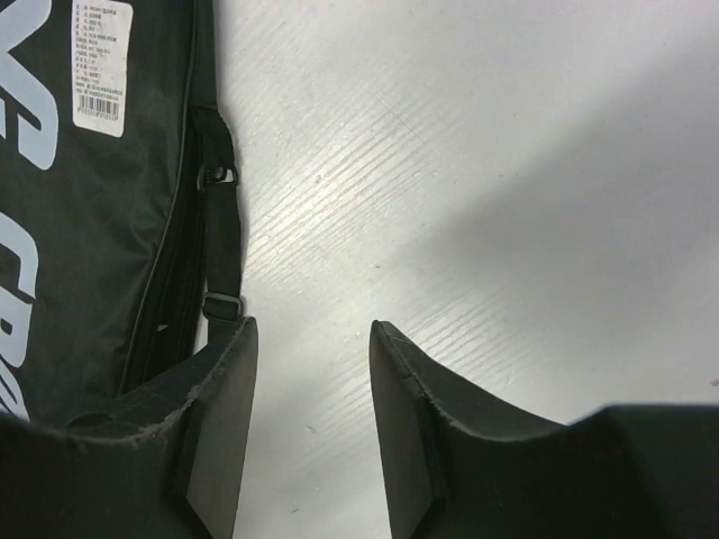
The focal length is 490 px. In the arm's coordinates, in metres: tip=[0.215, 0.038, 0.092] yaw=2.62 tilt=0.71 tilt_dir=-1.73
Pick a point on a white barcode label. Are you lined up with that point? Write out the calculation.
White barcode label: at (101, 73)
Where the gripper would land if lowered straight down: (371, 265)
Gap right in the picture ≈ -0.128 m
Gap up in the picture ≈ 0.092 m
Picture right, in the arm's axes = (cos(yaw), sin(yaw)) = (cos(2.62), sin(2.62)) = (-0.867, 0.498)
Picture up, in the arm's axes = (-sin(yaw), cos(yaw)) = (-0.498, -0.867)
Move = gap right · picture right + gap up · picture up = -0.128 · (-0.867, 0.498) + 0.092 · (-0.498, -0.867) = (0.065, -0.144) m
New position = tip + move = (0.215, 0.038) + (0.065, -0.144) = (0.280, -0.106) m
Length of the move = √(0.065² + (-0.144)²) = 0.158 m
Lined up (within 0.02 m)? 0.158 ≥ 0.02, so no
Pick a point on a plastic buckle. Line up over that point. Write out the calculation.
Plastic buckle: at (224, 298)
Where the gripper would land if lowered straight down: (371, 265)
Gap right in the picture ≈ -0.080 m
Gap up in the picture ≈ -0.023 m
Picture right, in the arm's axes = (cos(yaw), sin(yaw)) = (cos(2.62), sin(2.62)) = (-0.867, 0.498)
Picture up, in the arm's axes = (-sin(yaw), cos(yaw)) = (-0.498, -0.867)
Move = gap right · picture right + gap up · picture up = -0.080 · (-0.867, 0.498) + (-0.023) · (-0.498, -0.867) = (0.081, -0.020) m
New position = tip + move = (0.215, 0.038) + (0.081, -0.020) = (0.296, 0.018) m
Length of the move = √(0.081² + (-0.020)²) = 0.083 m
Lined up before moving (within 0.02 m)? 0.083 ≥ 0.02, so no
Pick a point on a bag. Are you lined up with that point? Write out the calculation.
Bag: at (55, 137)
Where the gripper would land if lowered straight down: (371, 265)
Gap right in the picture ≈ -0.164 m
Gap up in the picture ≈ 0.063 m
Picture right, in the arm's axes = (cos(yaw), sin(yaw)) = (cos(2.62), sin(2.62)) = (-0.867, 0.498)
Picture up, in the arm's axes = (-sin(yaw), cos(yaw)) = (-0.498, -0.867)
Move = gap right · picture right + gap up · picture up = -0.164 · (-0.867, 0.498) + 0.063 · (-0.498, -0.867) = (0.111, -0.136) m
New position = tip + move = (0.215, 0.038) + (0.111, -0.136) = (0.326, -0.098) m
Length of the move = √(0.111² + (-0.136)²) = 0.176 m
Lined up (within 0.02 m)? 0.176 ≥ 0.02, so no
